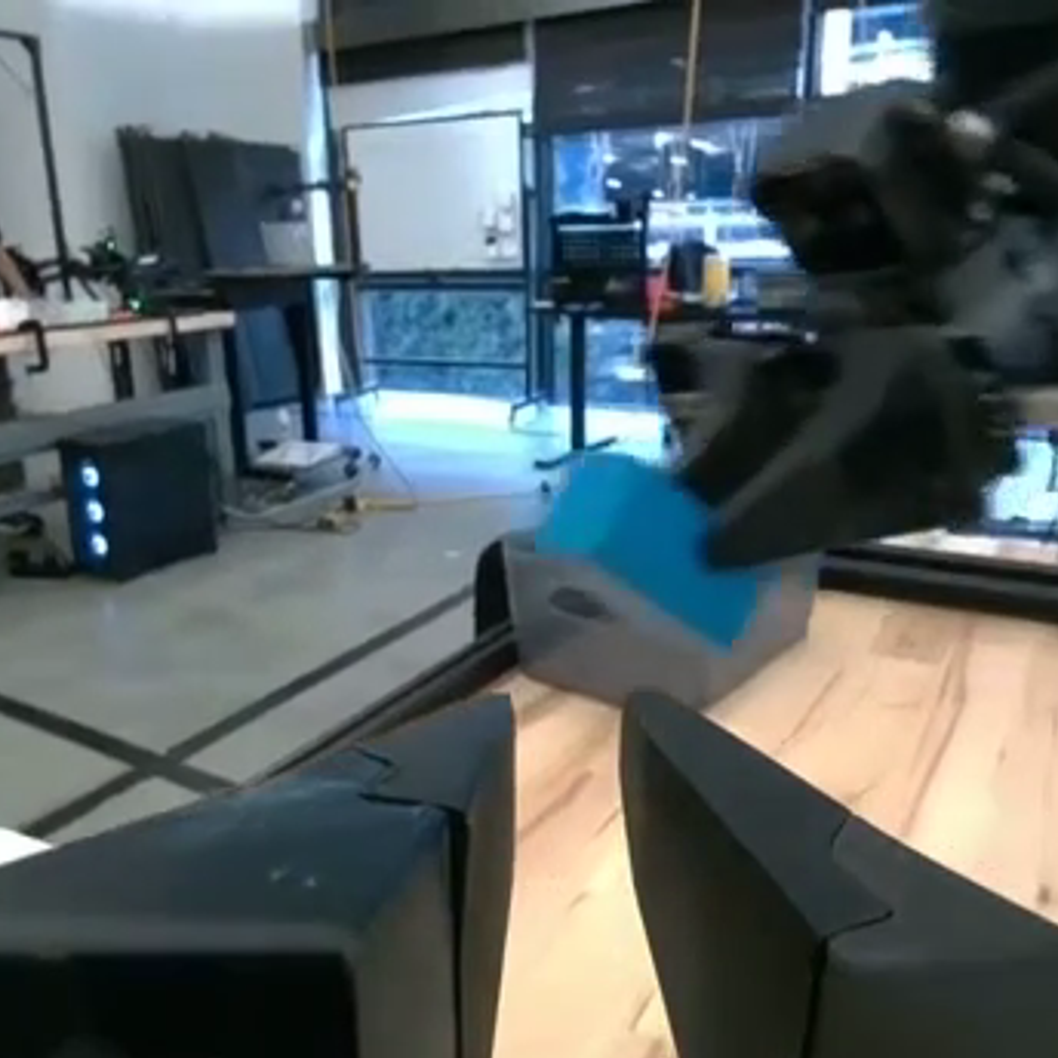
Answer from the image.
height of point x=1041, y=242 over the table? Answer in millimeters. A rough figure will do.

254 mm

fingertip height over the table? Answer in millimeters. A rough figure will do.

213 mm

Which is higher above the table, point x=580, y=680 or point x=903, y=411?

Point x=903, y=411

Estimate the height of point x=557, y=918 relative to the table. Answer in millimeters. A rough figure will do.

0 mm

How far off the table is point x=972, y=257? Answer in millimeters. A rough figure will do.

251 mm

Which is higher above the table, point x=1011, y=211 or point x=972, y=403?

Point x=1011, y=211

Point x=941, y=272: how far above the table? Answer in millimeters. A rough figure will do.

247 mm

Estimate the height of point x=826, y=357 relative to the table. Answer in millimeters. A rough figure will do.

221 mm

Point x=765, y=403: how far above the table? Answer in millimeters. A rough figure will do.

207 mm

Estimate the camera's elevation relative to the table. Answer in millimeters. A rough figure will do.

269 mm

